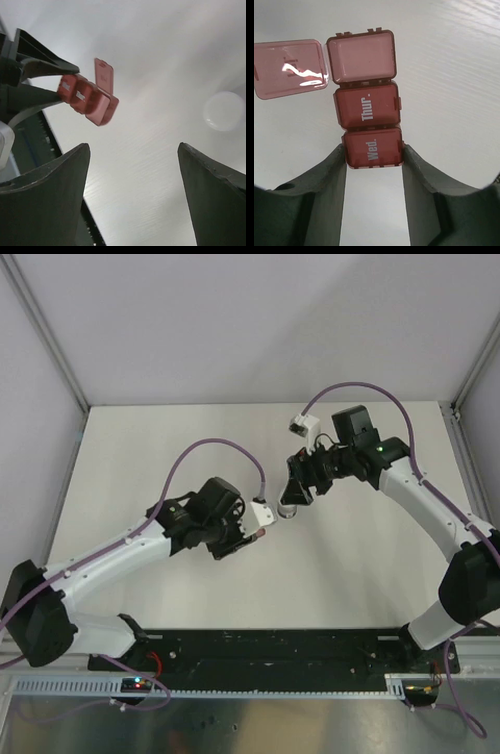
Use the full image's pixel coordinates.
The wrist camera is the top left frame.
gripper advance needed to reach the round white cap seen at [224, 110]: 0.07m
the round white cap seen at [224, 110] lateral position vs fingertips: right 0.10m
